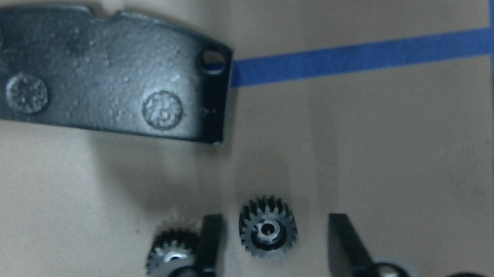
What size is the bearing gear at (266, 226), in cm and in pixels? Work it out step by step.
Physical span ≈ 2.4 cm
Opposite edges: (259, 197), (275, 258)
Span in the image = √((275 - 259)² + (258 - 197)²) = 63 px
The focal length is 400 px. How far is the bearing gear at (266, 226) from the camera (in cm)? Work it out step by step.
Distance = focal length · physical span / span in the image = 400 · 2.4 / 63 = 15.2 cm
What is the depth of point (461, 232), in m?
0.165
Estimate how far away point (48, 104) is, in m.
0.136
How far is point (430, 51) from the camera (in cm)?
15.1
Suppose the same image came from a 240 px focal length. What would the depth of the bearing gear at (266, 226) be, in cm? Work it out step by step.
Distance = focal length · physical span / span in the image = 240 · 2.4 / 63 = 9.1 cm
